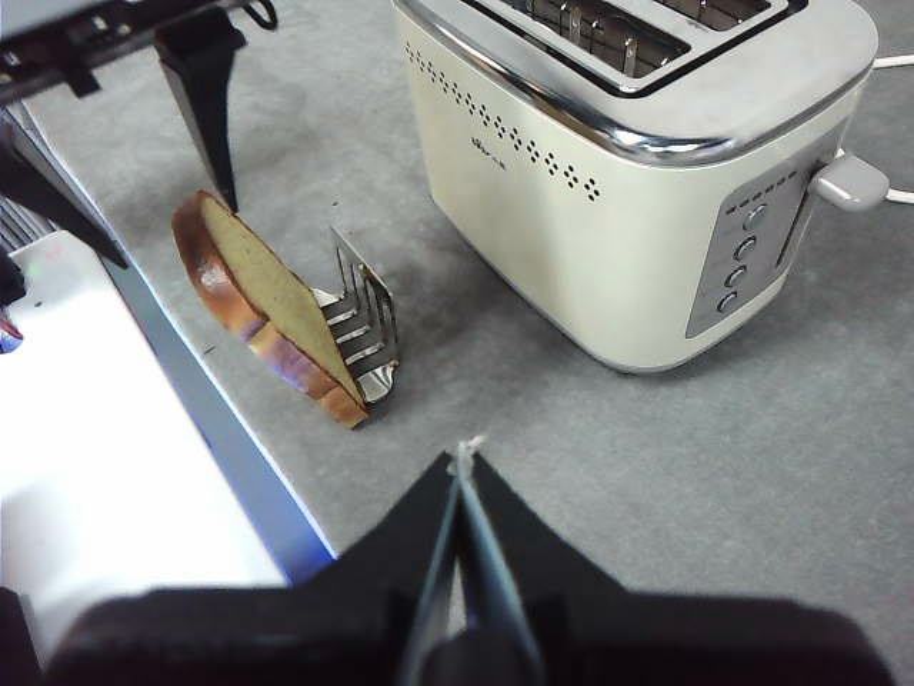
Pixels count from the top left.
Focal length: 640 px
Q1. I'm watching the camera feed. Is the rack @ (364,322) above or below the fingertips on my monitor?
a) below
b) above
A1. b

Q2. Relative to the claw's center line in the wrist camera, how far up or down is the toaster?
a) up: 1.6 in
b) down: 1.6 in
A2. a

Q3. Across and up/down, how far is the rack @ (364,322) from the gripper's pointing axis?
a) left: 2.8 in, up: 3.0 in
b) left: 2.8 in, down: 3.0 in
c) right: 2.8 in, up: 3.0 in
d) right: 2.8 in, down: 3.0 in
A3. b

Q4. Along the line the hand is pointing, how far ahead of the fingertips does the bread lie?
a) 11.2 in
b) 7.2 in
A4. b

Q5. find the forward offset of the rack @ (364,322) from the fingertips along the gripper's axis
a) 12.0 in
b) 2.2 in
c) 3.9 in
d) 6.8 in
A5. a

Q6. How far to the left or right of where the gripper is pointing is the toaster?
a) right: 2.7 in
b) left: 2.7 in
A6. a

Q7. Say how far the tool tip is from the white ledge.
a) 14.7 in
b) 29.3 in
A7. a

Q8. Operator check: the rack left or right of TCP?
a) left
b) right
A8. a

